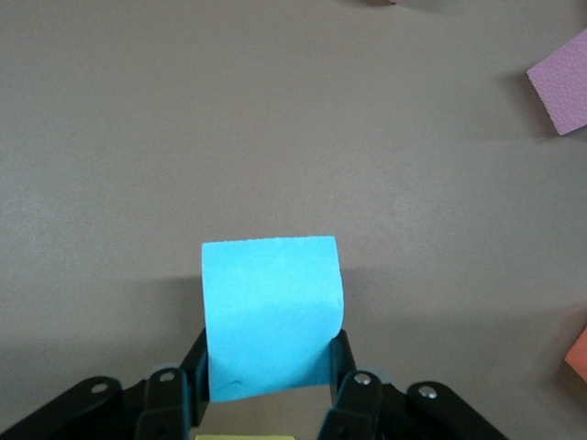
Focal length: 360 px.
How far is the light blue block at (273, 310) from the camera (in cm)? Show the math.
Actual size ~ 5.9 cm
Endpoints: (269, 238), (279, 391)
Size in the image = sqrt((279 - 269)**2 + (391 - 238)**2) = 153 px
Distance = focal length * actual size / size in the image = 360 * 5.9 / 153 = 13.9 cm
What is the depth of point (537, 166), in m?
0.272
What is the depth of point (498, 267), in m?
0.254
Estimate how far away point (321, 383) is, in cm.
14.0
